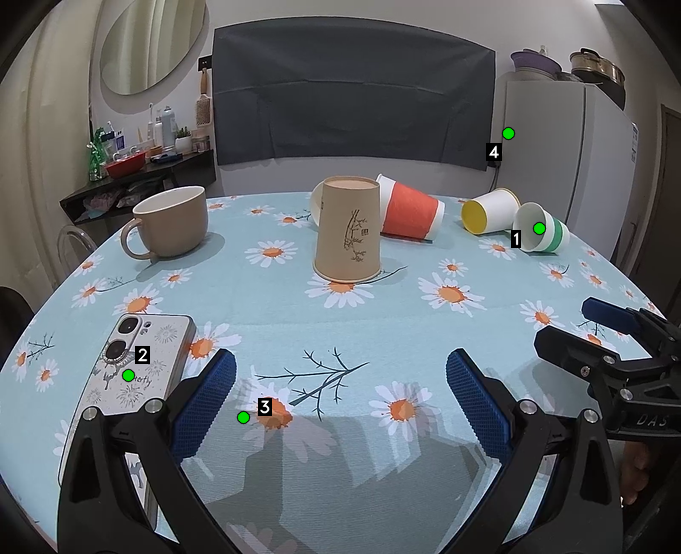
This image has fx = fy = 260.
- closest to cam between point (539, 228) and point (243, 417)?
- point (243, 417)
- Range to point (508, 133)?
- roughly 848mm
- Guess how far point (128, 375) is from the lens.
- roughly 122mm
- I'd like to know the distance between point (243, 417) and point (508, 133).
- roughly 1292mm
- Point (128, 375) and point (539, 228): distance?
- roughly 480mm
